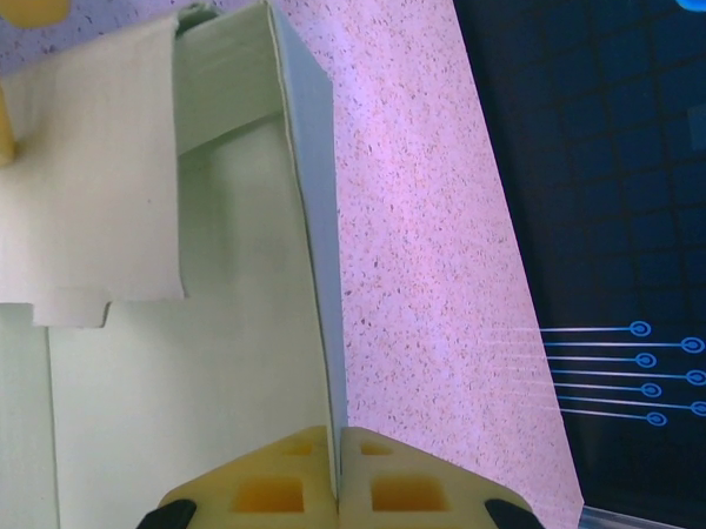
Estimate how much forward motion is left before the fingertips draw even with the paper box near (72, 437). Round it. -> About 3cm.
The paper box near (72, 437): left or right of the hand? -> It's left for the paper box near (72, 437).
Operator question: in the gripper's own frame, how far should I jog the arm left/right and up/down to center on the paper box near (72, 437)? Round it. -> Move 8cm left and 3cm down.
